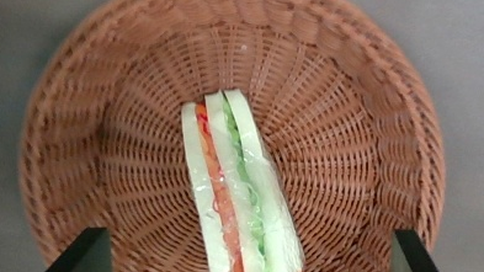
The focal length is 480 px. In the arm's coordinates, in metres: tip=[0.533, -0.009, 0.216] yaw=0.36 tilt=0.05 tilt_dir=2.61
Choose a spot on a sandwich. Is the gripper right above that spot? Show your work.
Sandwich: at (253, 246)
Going straight down, the gripper lands at: (281, 121)
Error right in the image ≈ -0.014 m
Error up in the image ≈ -0.056 m
Image right, in the arm's axes = (cos(yaw), sin(yaw)) = (cos(0.36), sin(0.36)) = (0.936, 0.352)
Image up, in the arm's axes = (-sin(yaw), cos(yaw)) = (-0.352, 0.936)
Move = error right × image right + error up × image up = -0.014 × (0.936, 0.352) + (-0.056) × (-0.352, 0.936) = (0.007, -0.057) m
Goal = tip + move = (0.533, -0.009) + (0.007, -0.057) = (0.540, -0.066) m
Distance to move = √(0.007² + (-0.057)²) = 0.057 m
Lined up (within 0.02 m)? 0.057 ≥ 0.02, so no
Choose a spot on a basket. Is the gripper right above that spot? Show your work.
Basket: at (340, 102)
Going straight down, the gripper lands at: (281, 121)
Error right in the image ≈ 0.044 m
Error up in the image ≈ 0.014 m
Image right, in the arm's axes = (cos(yaw), sin(yaw)) = (cos(0.36), sin(0.36)) = (0.936, 0.352)
Image up, in the arm's axes = (-sin(yaw), cos(yaw)) = (-0.352, 0.936)
Move = error right × image right + error up × image up = 0.044 × (0.936, 0.352) + 0.014 × (-0.352, 0.936) = (0.036, 0.029) m
Goal = tip + move = (0.533, -0.009) + (0.036, 0.029) = (0.569, 0.020) m
Distance to move = √(0.036² + 0.029²) = 0.046 m
Lined up (within 0.02 m)? 0.046 ≥ 0.02, so no
